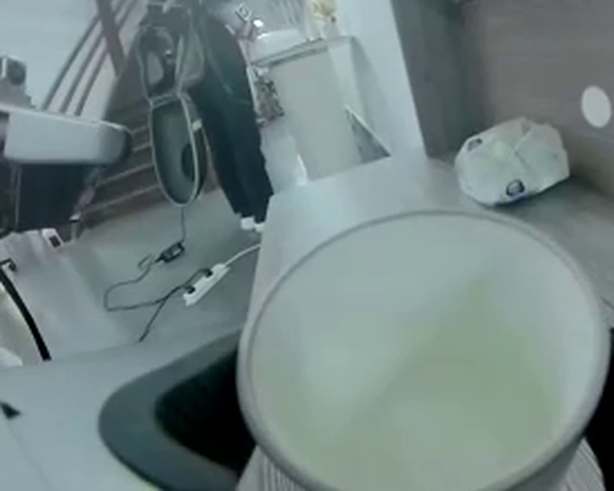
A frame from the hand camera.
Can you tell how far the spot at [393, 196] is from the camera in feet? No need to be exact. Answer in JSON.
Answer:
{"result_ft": 2}
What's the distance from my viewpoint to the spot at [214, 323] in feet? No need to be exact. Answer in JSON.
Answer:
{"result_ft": 4}
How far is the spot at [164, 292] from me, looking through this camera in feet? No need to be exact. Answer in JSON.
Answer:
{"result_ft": 6}
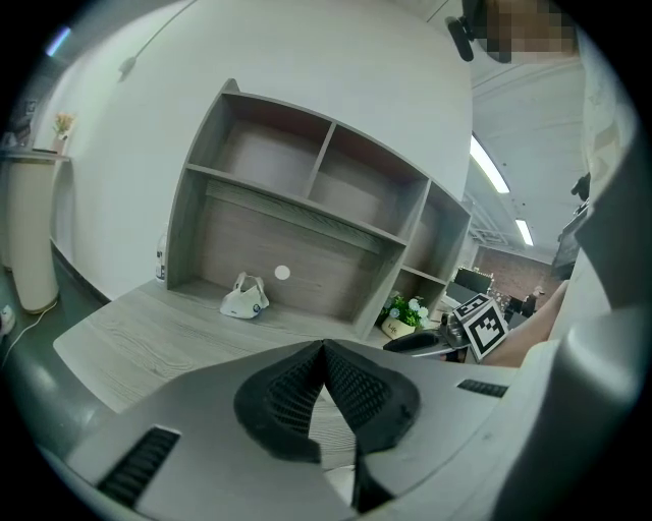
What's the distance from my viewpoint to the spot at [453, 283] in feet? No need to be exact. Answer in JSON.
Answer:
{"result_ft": 8}
